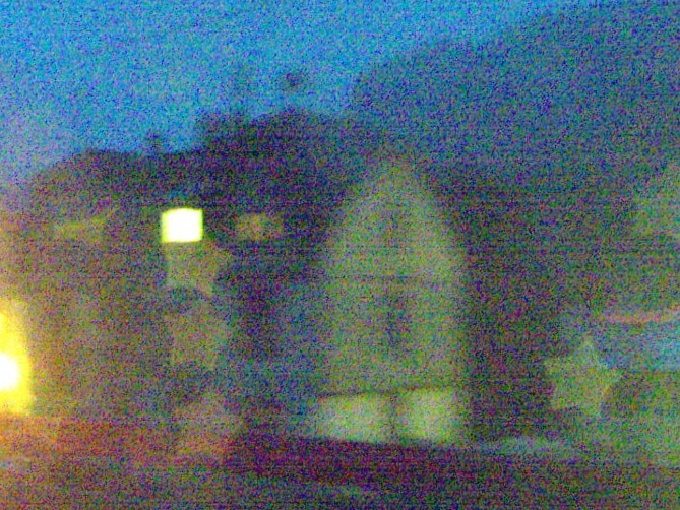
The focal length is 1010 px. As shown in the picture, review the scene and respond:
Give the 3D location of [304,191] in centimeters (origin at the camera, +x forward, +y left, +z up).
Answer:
(2893, 103, 173)

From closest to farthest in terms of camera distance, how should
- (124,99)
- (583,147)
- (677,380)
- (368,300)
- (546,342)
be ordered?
(124,99), (368,300), (546,342), (583,147), (677,380)

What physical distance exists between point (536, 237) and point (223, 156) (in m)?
11.1

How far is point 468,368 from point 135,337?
1131 cm

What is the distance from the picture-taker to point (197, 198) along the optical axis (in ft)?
104

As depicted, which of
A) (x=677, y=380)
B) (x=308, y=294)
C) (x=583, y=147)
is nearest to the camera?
(x=308, y=294)

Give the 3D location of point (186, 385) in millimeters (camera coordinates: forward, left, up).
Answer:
(31061, 4796, -3948)

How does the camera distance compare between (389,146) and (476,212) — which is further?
(476,212)

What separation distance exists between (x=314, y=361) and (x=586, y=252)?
45.7 feet

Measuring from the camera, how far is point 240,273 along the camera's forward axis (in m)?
29.5

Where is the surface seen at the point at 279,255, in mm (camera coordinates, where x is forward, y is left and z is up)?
(28520, 1749, -14)

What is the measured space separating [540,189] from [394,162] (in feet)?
30.9

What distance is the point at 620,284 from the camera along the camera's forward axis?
36.0m

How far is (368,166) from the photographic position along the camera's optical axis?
29840mm

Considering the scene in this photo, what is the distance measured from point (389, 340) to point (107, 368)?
9706 millimetres

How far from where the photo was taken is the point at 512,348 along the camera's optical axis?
33.9 metres

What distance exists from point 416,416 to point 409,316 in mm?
3021

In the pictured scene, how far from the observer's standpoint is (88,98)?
7.40ft

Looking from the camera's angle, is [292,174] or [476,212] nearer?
[292,174]

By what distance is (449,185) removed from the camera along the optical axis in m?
35.5

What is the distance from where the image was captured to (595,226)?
126 feet

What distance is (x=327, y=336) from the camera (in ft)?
92.5

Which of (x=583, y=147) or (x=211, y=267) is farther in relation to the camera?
(x=583, y=147)
